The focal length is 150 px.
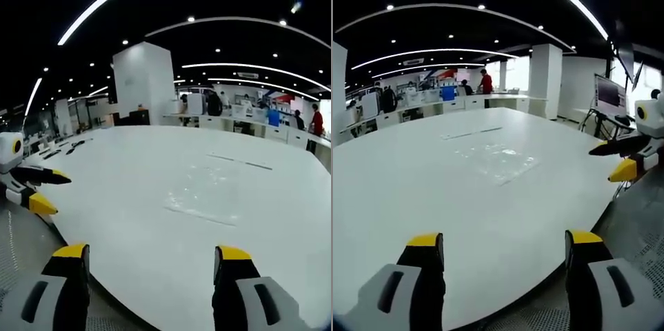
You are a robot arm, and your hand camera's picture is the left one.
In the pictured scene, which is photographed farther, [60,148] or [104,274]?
[60,148]

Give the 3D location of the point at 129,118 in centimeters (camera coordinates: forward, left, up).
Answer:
(280.4, 72.0, 96.1)

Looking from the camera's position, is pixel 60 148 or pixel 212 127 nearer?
pixel 60 148

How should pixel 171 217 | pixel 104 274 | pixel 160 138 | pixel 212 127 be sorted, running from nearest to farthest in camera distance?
pixel 104 274 → pixel 171 217 → pixel 160 138 → pixel 212 127

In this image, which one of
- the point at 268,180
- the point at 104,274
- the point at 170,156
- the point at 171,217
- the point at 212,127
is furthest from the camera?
the point at 212,127

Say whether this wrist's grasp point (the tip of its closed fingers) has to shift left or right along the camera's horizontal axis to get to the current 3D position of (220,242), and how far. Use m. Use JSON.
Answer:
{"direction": "right", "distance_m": 0.102}

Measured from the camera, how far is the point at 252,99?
5.164 metres

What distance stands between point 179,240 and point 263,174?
15.54 inches

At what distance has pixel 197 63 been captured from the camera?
4.045 m

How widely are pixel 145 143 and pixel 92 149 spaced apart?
0.332m

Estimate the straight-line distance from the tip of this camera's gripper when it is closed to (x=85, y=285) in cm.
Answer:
8.5

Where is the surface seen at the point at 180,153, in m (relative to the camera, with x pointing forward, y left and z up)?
(0.639, -0.066, 0.053)

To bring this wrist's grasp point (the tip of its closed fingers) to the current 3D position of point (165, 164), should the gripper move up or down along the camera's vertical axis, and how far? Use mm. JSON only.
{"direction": "up", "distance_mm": 68}

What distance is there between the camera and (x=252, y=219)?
0.255 metres

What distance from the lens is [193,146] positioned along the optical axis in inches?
28.84

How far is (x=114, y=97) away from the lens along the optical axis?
335.5 centimetres

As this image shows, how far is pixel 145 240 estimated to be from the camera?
233 mm

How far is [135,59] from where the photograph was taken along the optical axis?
258.9 cm

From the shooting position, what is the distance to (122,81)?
9.802ft

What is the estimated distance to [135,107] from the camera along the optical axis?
2992mm

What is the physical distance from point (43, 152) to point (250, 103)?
639.5cm

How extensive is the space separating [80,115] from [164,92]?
4.163 m

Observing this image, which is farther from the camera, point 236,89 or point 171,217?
point 236,89

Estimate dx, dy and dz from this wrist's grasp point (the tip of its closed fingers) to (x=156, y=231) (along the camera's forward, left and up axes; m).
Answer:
(0.129, 0.015, -0.058)

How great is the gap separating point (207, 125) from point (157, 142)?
1859 mm

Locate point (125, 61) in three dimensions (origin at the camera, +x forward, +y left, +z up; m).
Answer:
(2.722, 0.858, 2.524)

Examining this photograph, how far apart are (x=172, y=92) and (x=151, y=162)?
3.183 m
